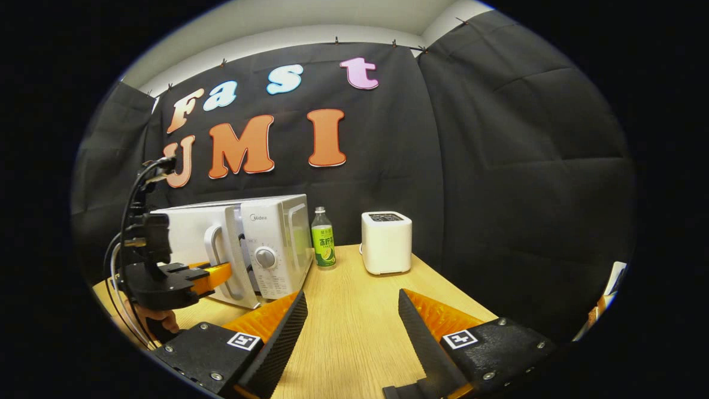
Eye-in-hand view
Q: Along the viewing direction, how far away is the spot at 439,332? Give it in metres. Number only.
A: 0.075
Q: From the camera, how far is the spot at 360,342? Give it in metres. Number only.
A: 0.225
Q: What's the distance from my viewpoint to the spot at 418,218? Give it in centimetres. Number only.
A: 81.7
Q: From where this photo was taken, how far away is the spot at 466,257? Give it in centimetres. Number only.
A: 68.8
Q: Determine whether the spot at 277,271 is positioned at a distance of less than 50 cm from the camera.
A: yes
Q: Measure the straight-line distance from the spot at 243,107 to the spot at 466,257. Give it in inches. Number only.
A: 50.7
